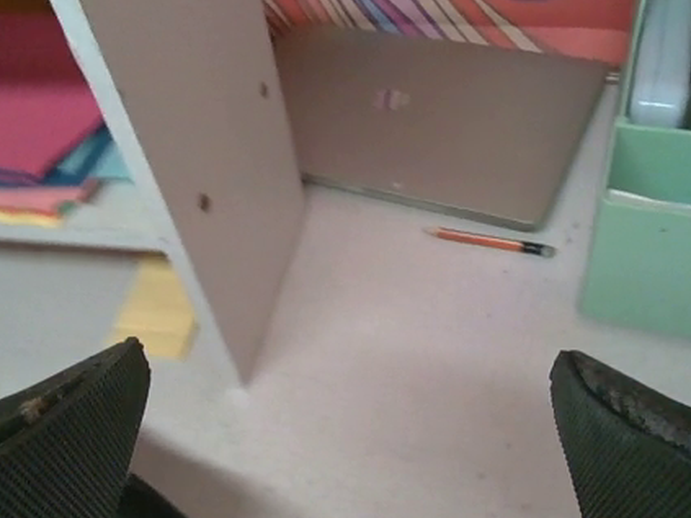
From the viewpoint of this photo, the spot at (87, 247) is 47.1cm away.
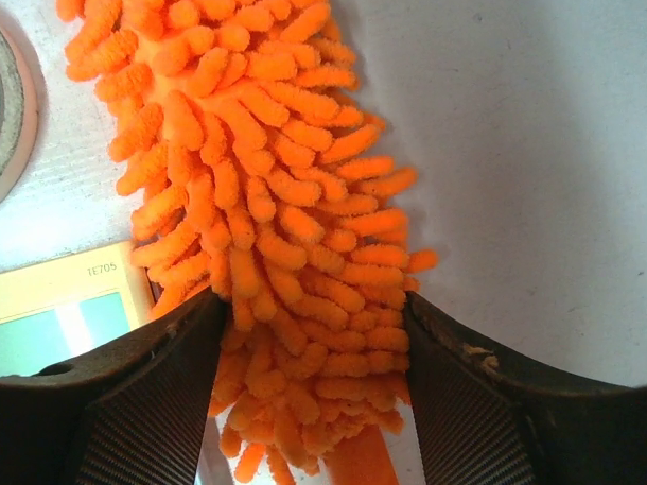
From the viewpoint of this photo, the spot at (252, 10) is 12.6cm away.
